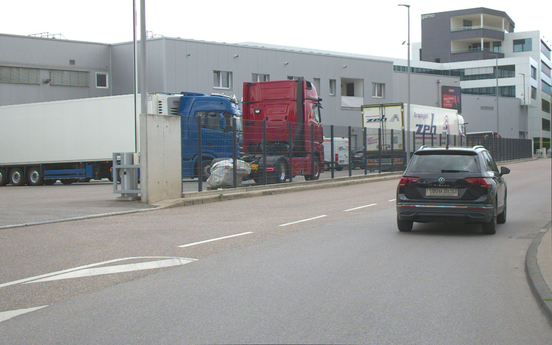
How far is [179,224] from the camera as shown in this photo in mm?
19490

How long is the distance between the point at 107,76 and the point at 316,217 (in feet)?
178

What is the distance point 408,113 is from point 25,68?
27.6m

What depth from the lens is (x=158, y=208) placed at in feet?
76.1

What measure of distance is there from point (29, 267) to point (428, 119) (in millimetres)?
49806

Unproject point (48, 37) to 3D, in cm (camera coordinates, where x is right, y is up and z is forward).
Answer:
(-1600, 927, 6992)

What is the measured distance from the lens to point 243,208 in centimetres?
2426

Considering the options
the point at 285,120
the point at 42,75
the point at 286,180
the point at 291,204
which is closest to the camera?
the point at 291,204

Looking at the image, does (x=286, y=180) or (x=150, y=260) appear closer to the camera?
(x=150, y=260)

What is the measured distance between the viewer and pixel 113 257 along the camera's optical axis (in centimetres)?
1370

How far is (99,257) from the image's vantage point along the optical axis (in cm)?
1365

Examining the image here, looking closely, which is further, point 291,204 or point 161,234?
point 291,204

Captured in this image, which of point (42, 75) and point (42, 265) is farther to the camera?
point (42, 75)

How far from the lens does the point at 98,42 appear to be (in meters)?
73.0

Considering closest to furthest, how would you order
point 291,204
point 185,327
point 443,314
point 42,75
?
1. point 185,327
2. point 443,314
3. point 291,204
4. point 42,75

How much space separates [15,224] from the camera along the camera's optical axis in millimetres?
18106

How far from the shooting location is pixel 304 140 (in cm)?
3734

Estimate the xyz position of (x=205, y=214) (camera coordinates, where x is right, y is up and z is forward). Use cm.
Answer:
(-155, -101, 2211)

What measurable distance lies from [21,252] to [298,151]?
20783 millimetres

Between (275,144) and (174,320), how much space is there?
23434 millimetres

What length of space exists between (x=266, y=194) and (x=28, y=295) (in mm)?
19823

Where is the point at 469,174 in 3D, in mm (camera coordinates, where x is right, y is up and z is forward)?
(3413, -88, 17172)

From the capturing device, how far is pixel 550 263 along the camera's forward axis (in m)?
12.5
